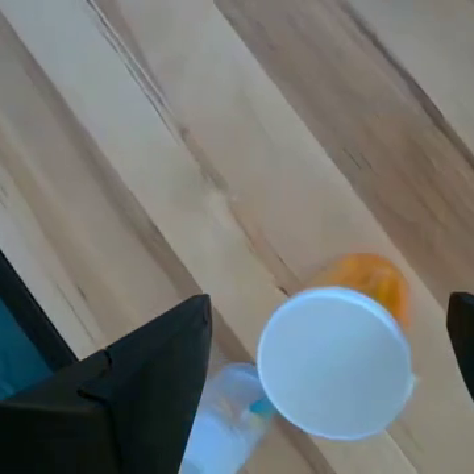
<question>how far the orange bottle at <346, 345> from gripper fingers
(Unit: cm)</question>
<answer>1.7</answer>
